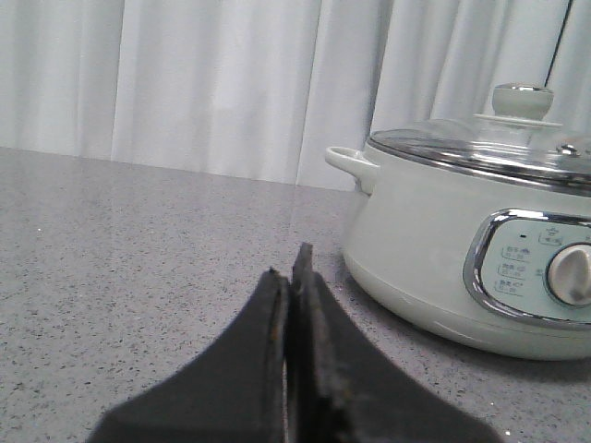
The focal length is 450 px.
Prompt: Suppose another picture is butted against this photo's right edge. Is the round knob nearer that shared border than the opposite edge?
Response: Yes

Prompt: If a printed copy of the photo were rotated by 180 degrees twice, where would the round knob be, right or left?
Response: Right

